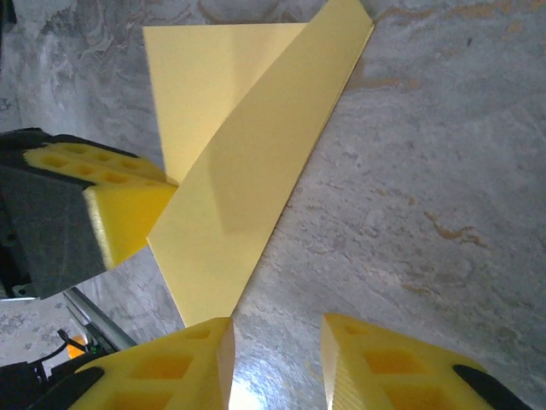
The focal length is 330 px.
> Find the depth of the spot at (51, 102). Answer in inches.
15.3
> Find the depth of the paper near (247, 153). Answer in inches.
4.7
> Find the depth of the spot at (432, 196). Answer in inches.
3.4
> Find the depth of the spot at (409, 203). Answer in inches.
3.6
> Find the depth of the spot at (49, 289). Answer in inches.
5.3
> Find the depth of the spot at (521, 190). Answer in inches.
2.9
